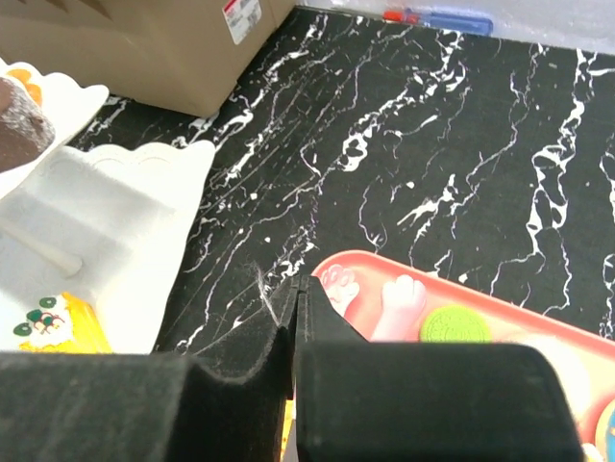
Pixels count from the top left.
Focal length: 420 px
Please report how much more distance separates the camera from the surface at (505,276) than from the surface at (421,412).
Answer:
25.5 cm
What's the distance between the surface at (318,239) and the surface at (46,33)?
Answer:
34.0 cm
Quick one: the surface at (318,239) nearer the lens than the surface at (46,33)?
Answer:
Yes
